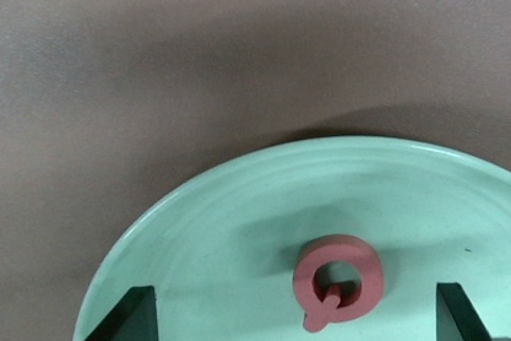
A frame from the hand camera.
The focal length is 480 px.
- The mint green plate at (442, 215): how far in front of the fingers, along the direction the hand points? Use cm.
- 0.6 cm
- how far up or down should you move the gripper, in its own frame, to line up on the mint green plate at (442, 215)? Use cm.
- up: 2.6 cm
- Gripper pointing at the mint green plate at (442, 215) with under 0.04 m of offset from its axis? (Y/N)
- N
